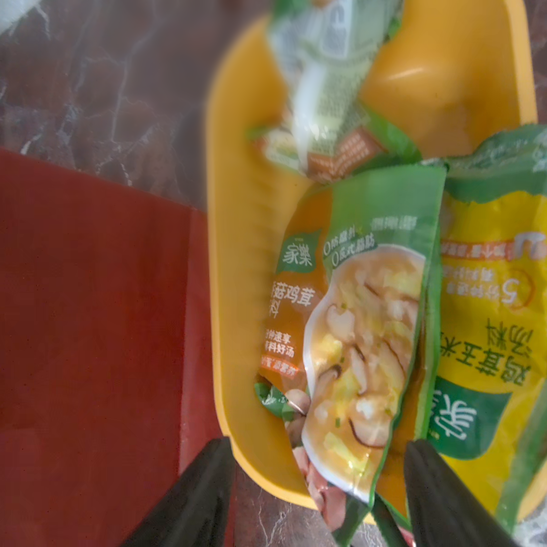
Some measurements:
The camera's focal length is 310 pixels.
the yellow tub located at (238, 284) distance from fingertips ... 12 cm
